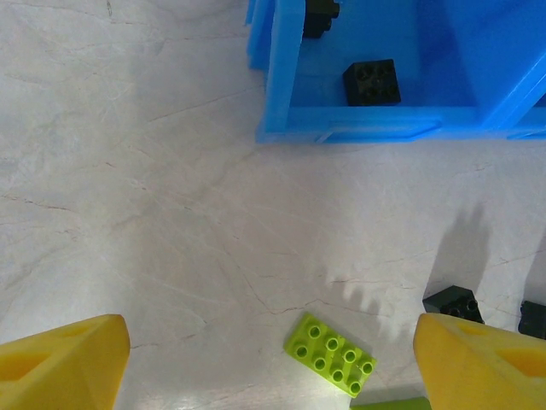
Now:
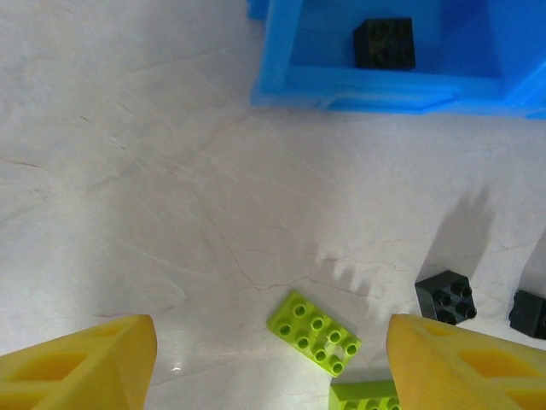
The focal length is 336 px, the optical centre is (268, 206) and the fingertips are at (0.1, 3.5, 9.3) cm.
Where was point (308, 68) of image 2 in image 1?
[307, 109]
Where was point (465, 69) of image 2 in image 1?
[445, 100]
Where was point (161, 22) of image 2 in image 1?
[174, 77]
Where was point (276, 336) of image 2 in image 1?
[294, 358]
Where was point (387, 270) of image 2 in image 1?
[395, 288]
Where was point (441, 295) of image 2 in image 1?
[448, 309]
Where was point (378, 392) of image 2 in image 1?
[398, 408]
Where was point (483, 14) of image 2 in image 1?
[455, 50]
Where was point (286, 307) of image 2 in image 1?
[301, 329]
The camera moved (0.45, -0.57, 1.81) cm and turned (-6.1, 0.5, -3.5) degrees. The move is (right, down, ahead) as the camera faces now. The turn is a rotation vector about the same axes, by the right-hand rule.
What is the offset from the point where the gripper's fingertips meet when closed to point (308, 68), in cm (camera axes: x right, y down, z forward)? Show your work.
In image 1: (307, 109)
Lens distortion: small
Without the rotation = (307, 109) rotated by (6.1, -0.5, 3.5) degrees = (313, 72)
Disparity in x = 313 − 308 = 5 px, too small to triangulate
Estimated depth ≈ 16.8 cm
Right of the camera = (x − centre x) × depth / focal length = (308 − 268) × 16.8 / 336 = 2.0 cm
Down from the camera = (y − centre y) × depth / focal length = (68 − 206) × 16.8 / 336 = -6.9 cm
From the fingertips = (right, down, depth) − fingertips = (2.0, -6.9, 16.8) − (0.1, 3.5, 9.3) = (1.9, -10.4, 7.5) cm
Is that point where the fingertips would close? no
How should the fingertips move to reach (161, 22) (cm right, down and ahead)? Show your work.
In image 1: (174, 77)
Lens distortion: small
Without the rotation = (174, 77) rotated by (6.1, -0.5, 3.5) degrees = (176, 28)
Disparity in x = 176 − 161 = 15 px
Pixels from centre = 176 − 268 = -92 px
Depth = (focal length × move right − pixels from centre × move ahead) / disparity = (336 × 0.45 − (-92) × 1.81) / 15 = (151.2 − (-166.52)) / 15 = 317.72 / 15 = 21.2 cm
Right of the camera = (x − centre x) × depth / focal length = (161 − 268) × 21.2 / 336 = -6.8 cm
Down from the camera = (y − centre y) × depth / focal length = (22 − 206) × 21.2 / 336 = -11.6 cm
From the fingertips = (right, down, depth) − fingertips = (-6.8, -11.6, 21.2) − (0.1, 3.5, 9.3) = (-6.9, -15.1, 11.9) cm
Is that point where the fingertips would close? no
